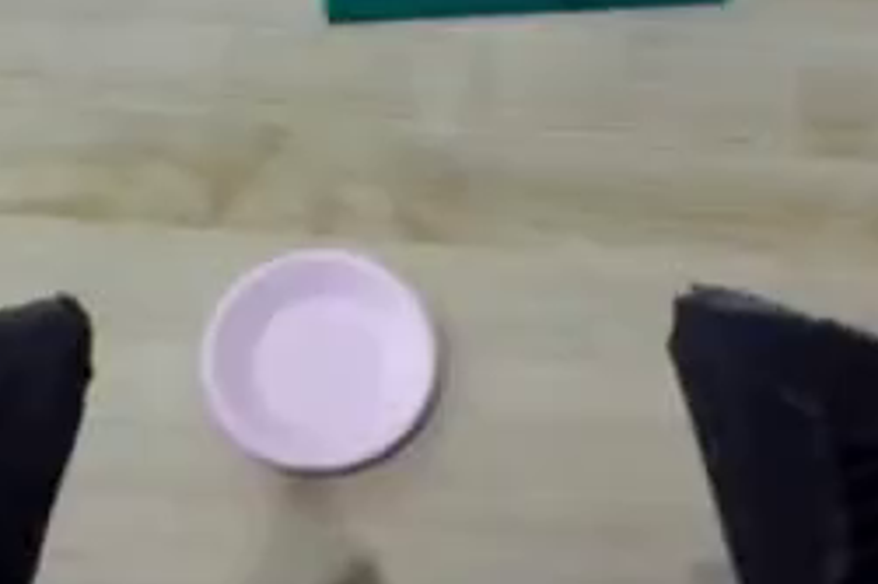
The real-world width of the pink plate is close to 8.2 centimeters.
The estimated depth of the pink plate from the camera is 43.9 centimeters.
